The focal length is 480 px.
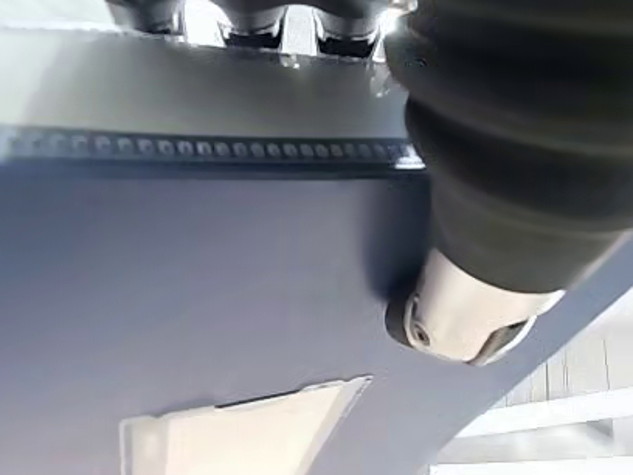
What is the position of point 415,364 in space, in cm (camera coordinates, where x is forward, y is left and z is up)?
(15.0, -3.1, -4.0)

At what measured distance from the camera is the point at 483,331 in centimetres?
9.2

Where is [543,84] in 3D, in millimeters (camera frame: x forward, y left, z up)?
(50, -22, 15)

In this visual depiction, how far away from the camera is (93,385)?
10.9 cm

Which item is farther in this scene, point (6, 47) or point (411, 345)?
point (411, 345)

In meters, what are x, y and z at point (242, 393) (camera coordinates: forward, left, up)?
(0.137, 0.021, -0.045)

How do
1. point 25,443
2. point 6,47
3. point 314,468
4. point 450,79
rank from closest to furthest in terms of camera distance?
point 450,79 < point 6,47 < point 25,443 < point 314,468

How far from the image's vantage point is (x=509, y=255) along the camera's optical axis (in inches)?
2.89

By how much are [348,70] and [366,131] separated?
0.02 m

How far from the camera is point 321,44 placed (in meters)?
0.12

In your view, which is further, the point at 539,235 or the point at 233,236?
the point at 233,236

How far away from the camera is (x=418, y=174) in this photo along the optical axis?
0.295 ft

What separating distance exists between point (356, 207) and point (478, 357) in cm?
4.1

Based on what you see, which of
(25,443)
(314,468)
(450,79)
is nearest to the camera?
(450,79)

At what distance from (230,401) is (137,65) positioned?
0.09m

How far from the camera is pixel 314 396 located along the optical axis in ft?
0.48

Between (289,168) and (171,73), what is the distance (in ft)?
0.10

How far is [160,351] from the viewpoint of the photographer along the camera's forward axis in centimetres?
11.0

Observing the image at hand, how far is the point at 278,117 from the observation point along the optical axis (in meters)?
0.09

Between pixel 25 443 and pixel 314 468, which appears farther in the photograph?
pixel 314 468

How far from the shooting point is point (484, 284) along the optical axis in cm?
8.1

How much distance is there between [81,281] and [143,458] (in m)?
0.09
